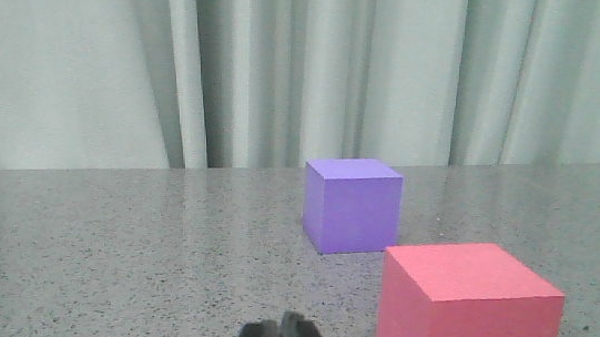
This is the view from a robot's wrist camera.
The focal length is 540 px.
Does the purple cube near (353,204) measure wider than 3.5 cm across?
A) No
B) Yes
B
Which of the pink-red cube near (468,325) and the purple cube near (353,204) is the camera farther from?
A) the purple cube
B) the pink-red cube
A
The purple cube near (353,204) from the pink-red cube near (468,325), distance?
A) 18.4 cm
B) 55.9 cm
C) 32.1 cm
A
